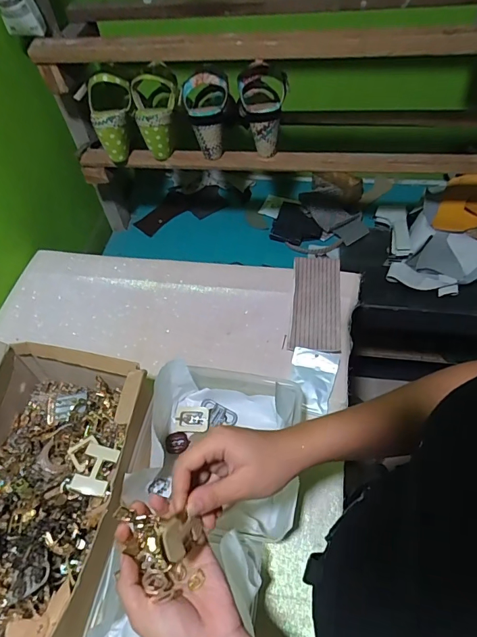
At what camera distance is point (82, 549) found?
478 mm

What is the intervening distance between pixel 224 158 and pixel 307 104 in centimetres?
26.1

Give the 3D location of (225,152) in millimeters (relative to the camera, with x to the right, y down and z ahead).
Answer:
(-25, -315, 787)

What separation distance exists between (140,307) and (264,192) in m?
0.57

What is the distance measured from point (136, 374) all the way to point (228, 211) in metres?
0.64

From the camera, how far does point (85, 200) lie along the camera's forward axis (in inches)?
37.98

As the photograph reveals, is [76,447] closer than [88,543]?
No

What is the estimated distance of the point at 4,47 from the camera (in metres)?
0.71

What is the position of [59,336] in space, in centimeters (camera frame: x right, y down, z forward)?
(-30.8, 3.1, 71.4)

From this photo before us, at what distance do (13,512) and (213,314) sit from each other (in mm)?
390

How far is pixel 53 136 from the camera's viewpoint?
0.85 meters

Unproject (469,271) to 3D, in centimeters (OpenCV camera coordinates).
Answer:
(47.2, -9.6, 84.7)

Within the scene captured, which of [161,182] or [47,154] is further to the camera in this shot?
[161,182]

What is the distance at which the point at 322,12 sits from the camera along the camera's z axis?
2.348 feet

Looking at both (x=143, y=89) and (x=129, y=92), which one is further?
(x=143, y=89)

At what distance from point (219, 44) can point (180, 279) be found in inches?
14.57

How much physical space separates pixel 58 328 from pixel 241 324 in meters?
0.32

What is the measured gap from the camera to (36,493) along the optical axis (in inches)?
20.13

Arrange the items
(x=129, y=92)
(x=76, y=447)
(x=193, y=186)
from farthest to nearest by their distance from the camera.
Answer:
1. (x=193, y=186)
2. (x=129, y=92)
3. (x=76, y=447)

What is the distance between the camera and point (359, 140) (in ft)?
3.08

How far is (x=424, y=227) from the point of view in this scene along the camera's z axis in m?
0.88

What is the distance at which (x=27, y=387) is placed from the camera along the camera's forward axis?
24.51 inches

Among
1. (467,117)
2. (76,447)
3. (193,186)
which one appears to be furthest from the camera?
(193,186)
